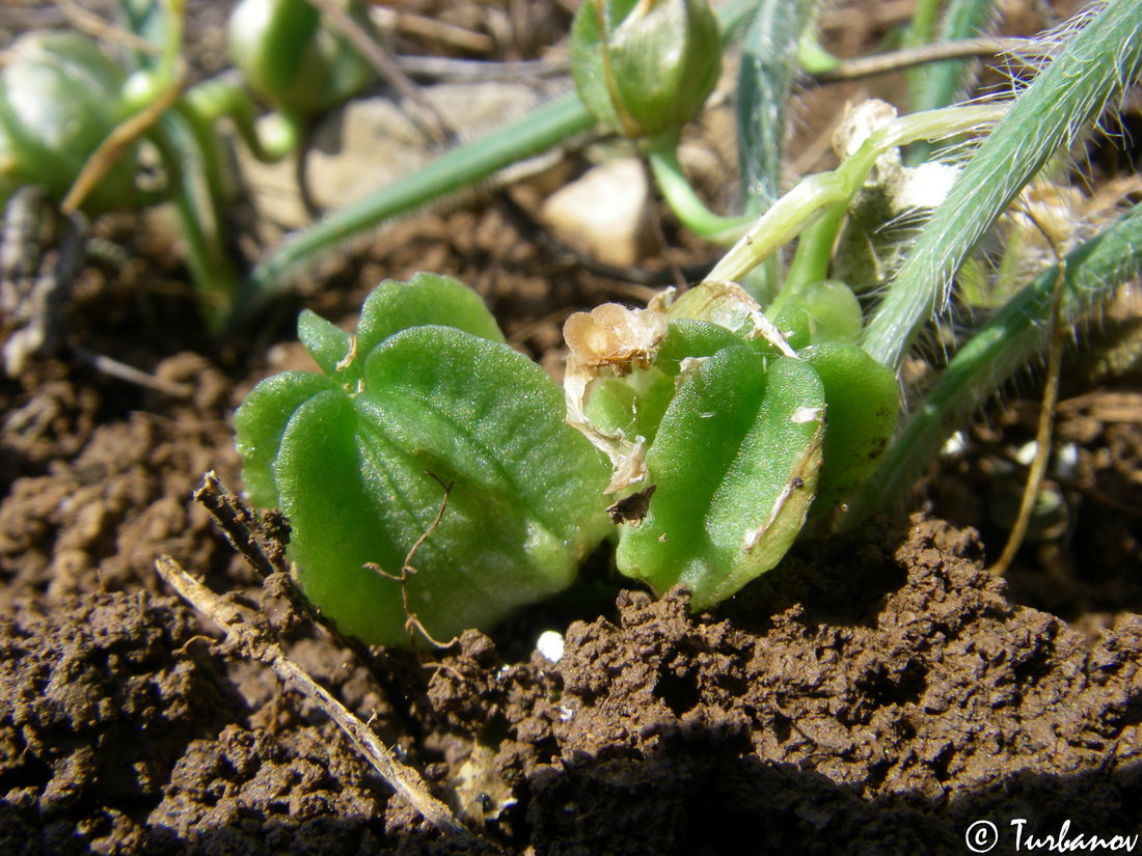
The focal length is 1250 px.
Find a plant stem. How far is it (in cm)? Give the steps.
Position in the image: (419, 192)
Edges: (235, 308), (583, 106)
Span in pixels = sqrt((583 - 235)**2 + (308 - 106)**2) = 402 px
Physical span ~ 2.1 cm
Depth = focal length * physical span / span in pixels = 1250 * 2.1 / 402 = 6.5 cm
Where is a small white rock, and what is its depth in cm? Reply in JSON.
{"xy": [604, 213], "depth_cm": 7.2}
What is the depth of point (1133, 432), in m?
0.059
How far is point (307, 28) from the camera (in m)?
0.071
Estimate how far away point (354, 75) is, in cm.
7.5
